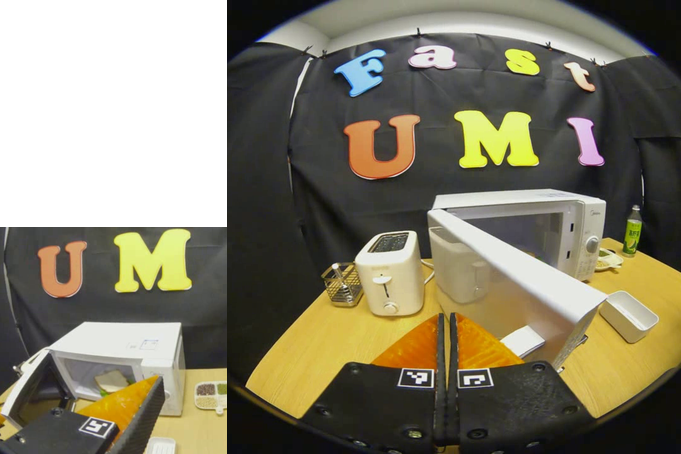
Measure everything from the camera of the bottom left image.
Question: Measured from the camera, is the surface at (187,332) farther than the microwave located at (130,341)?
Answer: Yes.

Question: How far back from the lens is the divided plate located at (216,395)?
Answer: ~58.8 centimeters.

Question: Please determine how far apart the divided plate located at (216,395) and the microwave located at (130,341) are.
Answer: ~35.9 centimeters.

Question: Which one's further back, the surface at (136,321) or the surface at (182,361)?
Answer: The surface at (136,321).

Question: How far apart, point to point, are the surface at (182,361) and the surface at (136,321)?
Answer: ~33.4 centimeters.

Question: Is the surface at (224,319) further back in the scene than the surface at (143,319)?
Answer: No.

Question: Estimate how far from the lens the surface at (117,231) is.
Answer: ~78.7 centimeters.

